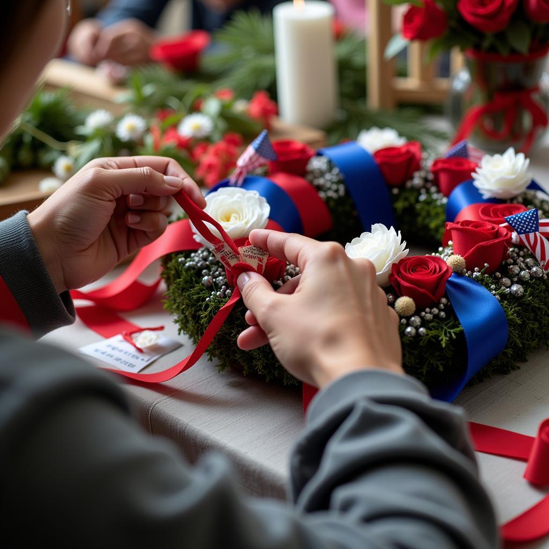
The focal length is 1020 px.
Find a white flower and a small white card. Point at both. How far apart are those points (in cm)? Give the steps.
White flower: pixel (235, 212), depth ≈ 77.7 cm
Small white card: pixel (128, 353), depth ≈ 79.5 cm
Gap in the image plane ≈ 13.7 cm
Depth gap = 79.5 - 77.7 = 1.8 cm
Total distance = √(gap in the image plane² + depth gap²) = √(13.7² + 1.8²) = 13.8 cm
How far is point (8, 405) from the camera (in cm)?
50.2
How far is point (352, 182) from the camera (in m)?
0.856
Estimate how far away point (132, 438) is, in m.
0.516
